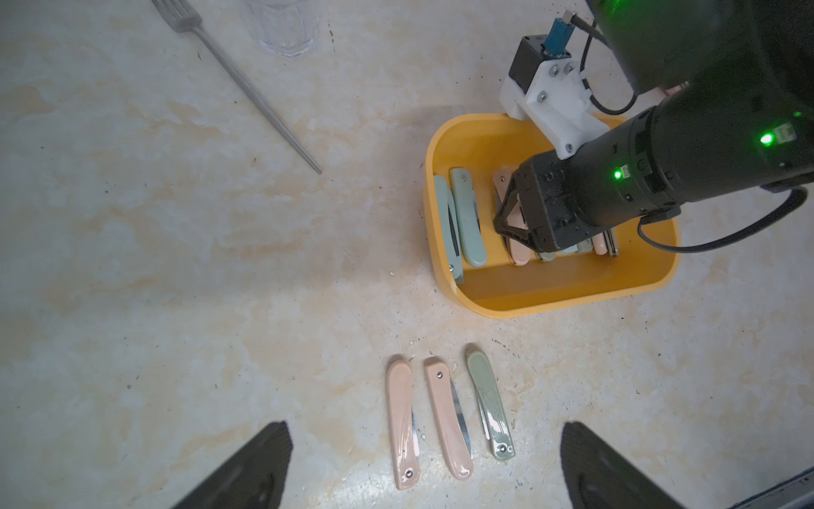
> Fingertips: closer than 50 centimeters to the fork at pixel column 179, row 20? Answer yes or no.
yes
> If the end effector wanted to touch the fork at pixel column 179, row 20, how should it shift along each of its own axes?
left by 21.3 centimeters, up by 15.6 centimeters, forward by 26.4 centimeters
